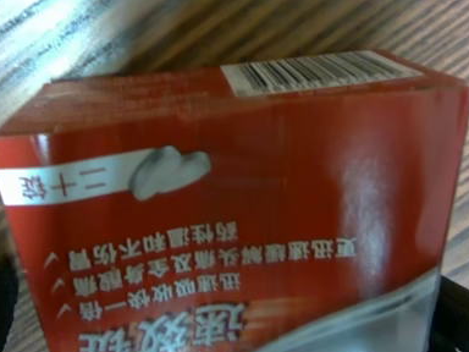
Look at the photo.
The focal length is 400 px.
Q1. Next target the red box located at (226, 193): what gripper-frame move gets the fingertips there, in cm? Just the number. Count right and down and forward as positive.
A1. [0, -4, -2]

